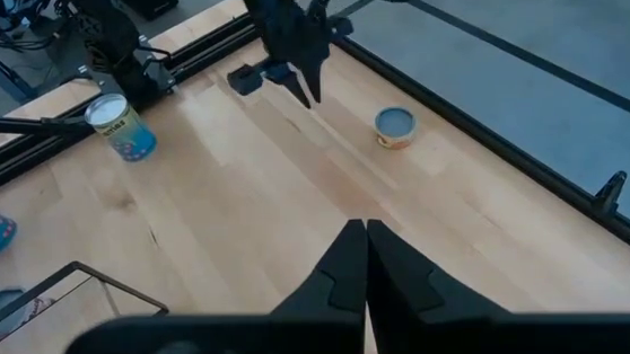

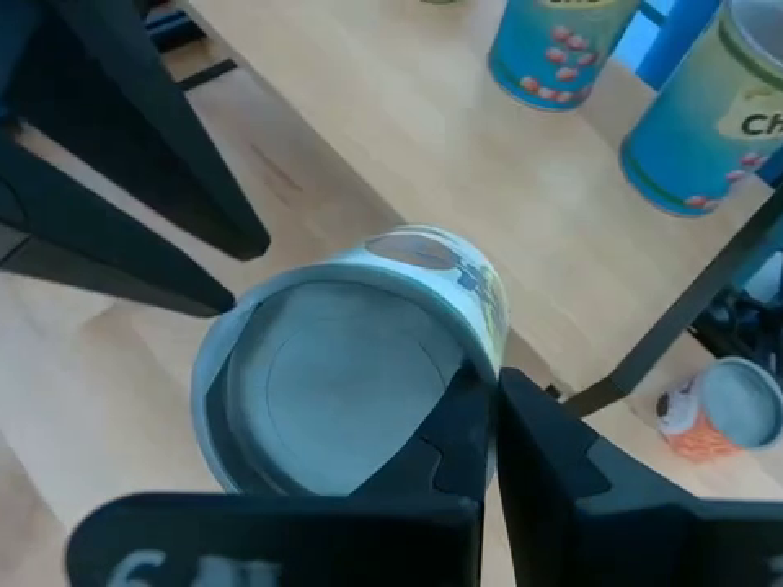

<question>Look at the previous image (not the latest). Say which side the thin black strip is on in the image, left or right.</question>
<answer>right</answer>
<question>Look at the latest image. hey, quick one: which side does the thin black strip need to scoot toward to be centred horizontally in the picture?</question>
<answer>right</answer>
